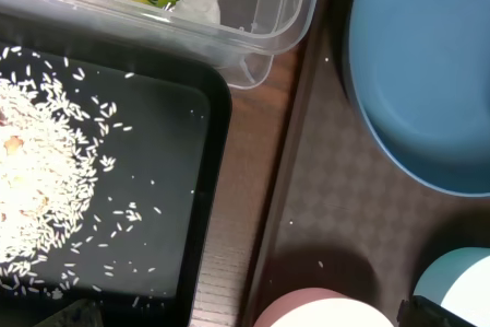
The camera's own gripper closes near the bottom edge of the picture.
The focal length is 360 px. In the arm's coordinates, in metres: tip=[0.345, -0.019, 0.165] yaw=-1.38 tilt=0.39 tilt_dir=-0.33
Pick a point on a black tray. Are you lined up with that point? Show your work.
Black tray: at (174, 98)
Going straight down, the gripper lands at: (201, 210)
Offset right in the picture ~ -0.018 m
Offset up in the picture ~ 0.080 m
Picture right, in the arm's axes = (cos(yaw), sin(yaw)) = (cos(-1.38), sin(-1.38)) = (0.190, -0.982)
Picture up, in the arm's axes = (-sin(yaw), cos(yaw)) = (0.982, 0.190)
Move = offset right * picture right + offset up * picture up = -0.018 * (0.190, -0.982) + 0.080 * (0.982, 0.190) = (0.075, 0.033) m
Target = tip + move = (0.345, -0.019) + (0.075, 0.033) = (0.420, 0.014) m
Distance to move = sqrt(0.075**2 + 0.033**2) = 0.082 m
Lined up (within 0.02 m)? 0.082 >= 0.02, so no
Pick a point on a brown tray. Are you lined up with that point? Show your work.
Brown tray: at (358, 219)
Going straight down, the gripper lands at: (201, 210)
Offset right in the picture ~ 0.126 m
Offset up in the picture ~ -0.011 m
Picture right, in the arm's axes = (cos(yaw), sin(yaw)) = (cos(-1.38), sin(-1.38)) = (0.190, -0.982)
Picture up, in the arm's axes = (-sin(yaw), cos(yaw)) = (0.982, 0.190)
Move = offset right * picture right + offset up * picture up = 0.126 * (0.190, -0.982) + (-0.011) * (0.982, 0.190) = (0.013, -0.126) m
Target = tip + move = (0.345, -0.019) + (0.013, -0.126) = (0.358, -0.145) m
Distance to move = sqrt(0.013**2 + (-0.126)**2) = 0.127 m
Lined up (within 0.02 m)? 0.127 >= 0.02, so no
